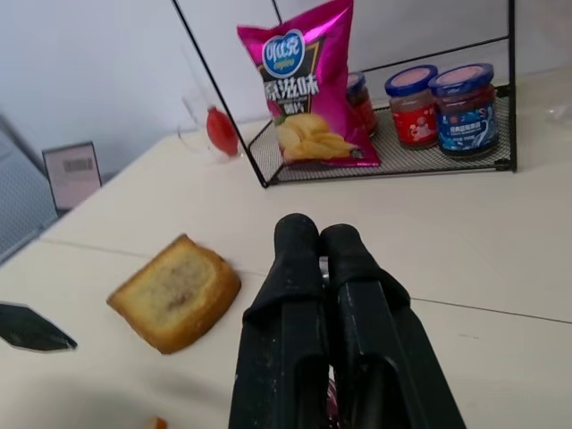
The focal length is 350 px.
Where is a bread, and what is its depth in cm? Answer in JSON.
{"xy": [183, 290], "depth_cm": 34.4}
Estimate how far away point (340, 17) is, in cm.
34.7
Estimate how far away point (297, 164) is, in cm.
48.8
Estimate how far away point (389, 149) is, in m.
0.444
